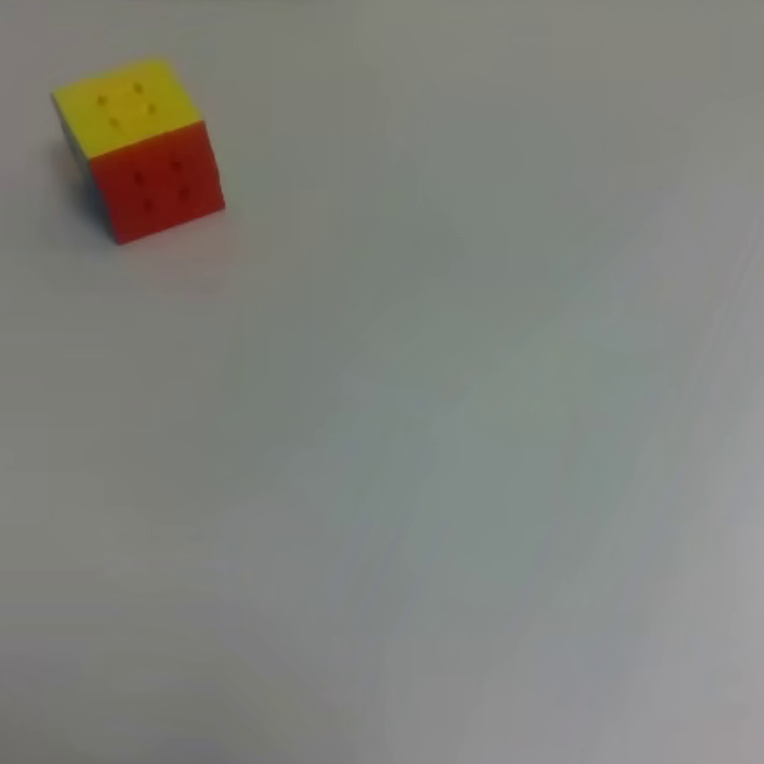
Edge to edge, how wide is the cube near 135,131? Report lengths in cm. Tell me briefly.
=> A gripper closing on the cube near 135,131 needs an opening of about 5.3 cm.
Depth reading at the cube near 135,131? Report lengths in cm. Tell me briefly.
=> The camera sees the cube near 135,131 at a depth of 45.6 cm.
